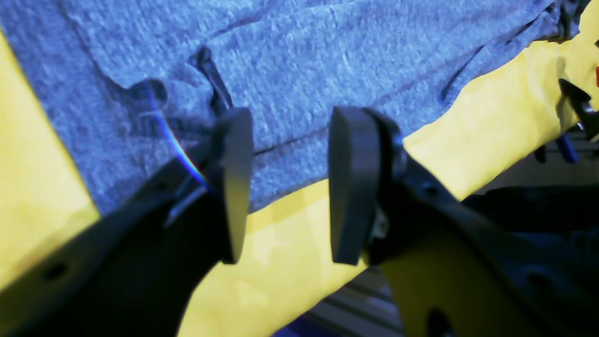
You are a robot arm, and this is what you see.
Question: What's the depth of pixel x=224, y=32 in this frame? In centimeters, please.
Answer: I'd say 17.2 centimeters.

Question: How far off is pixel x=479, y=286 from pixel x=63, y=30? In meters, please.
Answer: About 0.159 meters, straight-line.

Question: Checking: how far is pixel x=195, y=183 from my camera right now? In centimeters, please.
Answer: Its depth is about 8.6 centimeters.

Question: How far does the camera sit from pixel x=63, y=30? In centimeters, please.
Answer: 13.6 centimeters.

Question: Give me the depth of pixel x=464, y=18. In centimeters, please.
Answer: It's 29.5 centimeters away.

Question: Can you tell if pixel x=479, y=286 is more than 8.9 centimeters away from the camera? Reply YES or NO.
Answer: NO

